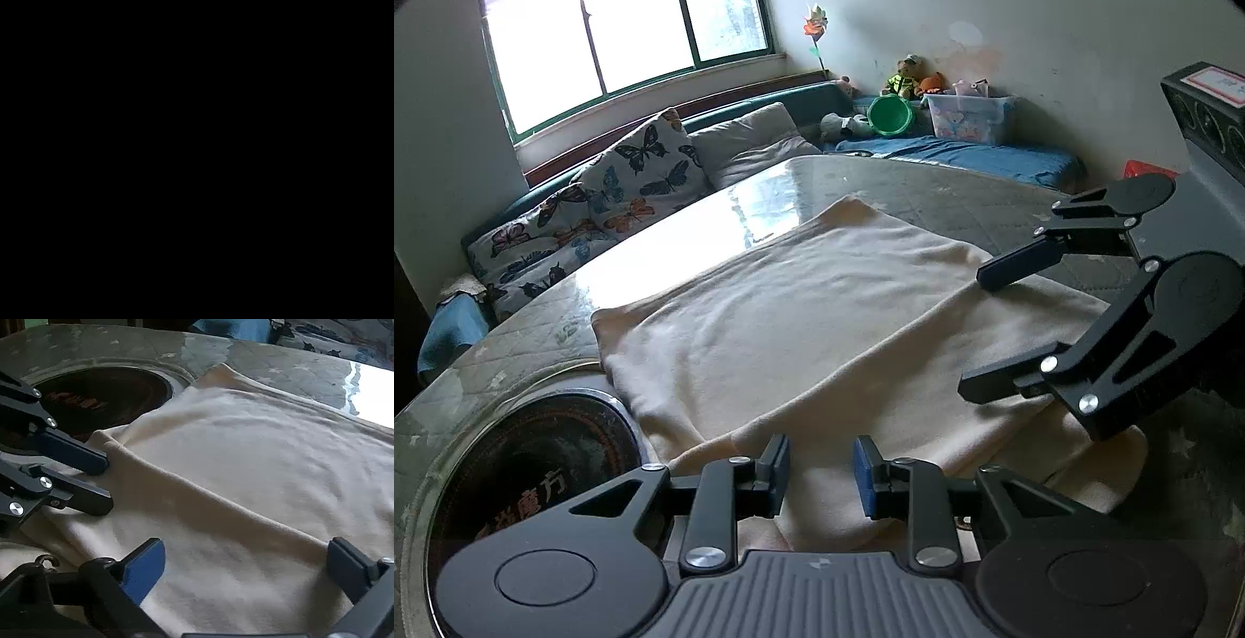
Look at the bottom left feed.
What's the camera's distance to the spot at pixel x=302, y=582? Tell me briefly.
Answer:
The range from the camera to the spot at pixel x=302, y=582 is 15.3 cm.
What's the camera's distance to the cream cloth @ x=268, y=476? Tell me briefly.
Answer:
The range from the camera to the cream cloth @ x=268, y=476 is 23.8 cm.
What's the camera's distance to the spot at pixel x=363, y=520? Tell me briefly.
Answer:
The range from the camera to the spot at pixel x=363, y=520 is 19.4 cm.
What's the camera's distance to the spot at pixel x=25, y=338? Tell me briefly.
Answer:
The range from the camera to the spot at pixel x=25, y=338 is 70.0 cm.
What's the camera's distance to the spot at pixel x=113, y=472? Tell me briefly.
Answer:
The range from the camera to the spot at pixel x=113, y=472 is 23.1 cm.
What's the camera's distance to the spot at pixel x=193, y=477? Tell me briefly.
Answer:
The range from the camera to the spot at pixel x=193, y=477 is 24.1 cm.
